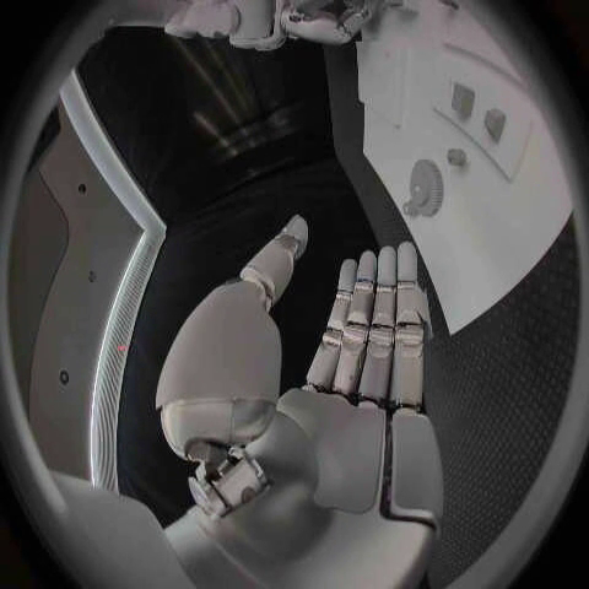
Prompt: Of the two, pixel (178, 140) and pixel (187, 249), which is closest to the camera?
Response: Pixel (178, 140)

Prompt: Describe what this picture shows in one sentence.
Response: A pale robotic hand with its fingers extended is seen through a round fisheye view, next to a white table holding a toothed gear and a few small grey pieces.

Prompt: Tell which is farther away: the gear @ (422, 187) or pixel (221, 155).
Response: Pixel (221, 155)

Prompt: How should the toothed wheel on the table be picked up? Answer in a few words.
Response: Pinch it by its outer rim.

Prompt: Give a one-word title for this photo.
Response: Robotics

